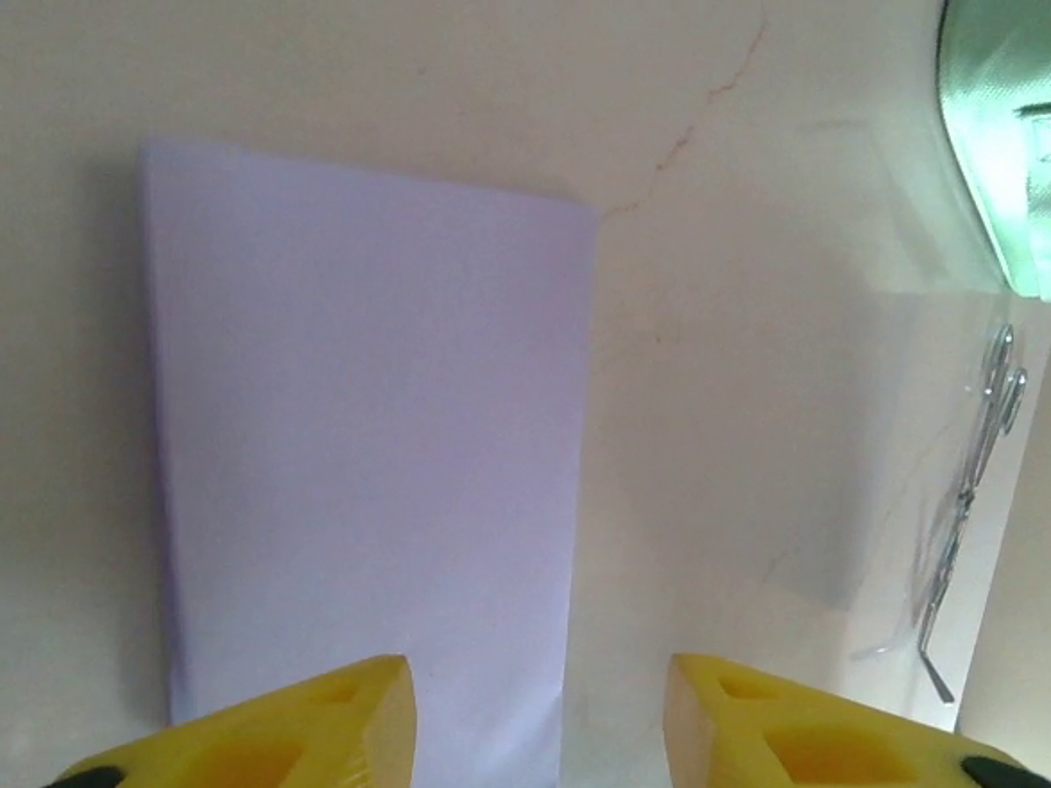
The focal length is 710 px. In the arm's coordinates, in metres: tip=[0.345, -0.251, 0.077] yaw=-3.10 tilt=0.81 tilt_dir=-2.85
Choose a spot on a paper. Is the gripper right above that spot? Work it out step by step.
Paper: at (373, 332)
Where the gripper would land: (320, 559)
Offset right in the image: about 0.015 m
Offset up in the image: about 0.041 m
Image right, in the arm's axes = (cos(yaw), sin(yaw)) = (cos(-3.10), sin(-3.10)) = (-0.999, -0.042)
Image up, in the arm's axes = (-sin(yaw), cos(yaw)) = (0.042, -0.999)
Move = offset right * image right + offset up * image up = 0.015 * (-0.999, -0.042) + 0.041 * (0.042, -0.999) = (-0.013, -0.042) m
Goal = tip + move = (0.345, -0.251) + (-0.013, -0.042) = (0.332, -0.293) m
Length of the move = sqrt((-0.013)^2 + (-0.042)^2) = 0.044 m
Lined up (within 0.02 m)? 0.044 >= 0.02, so no
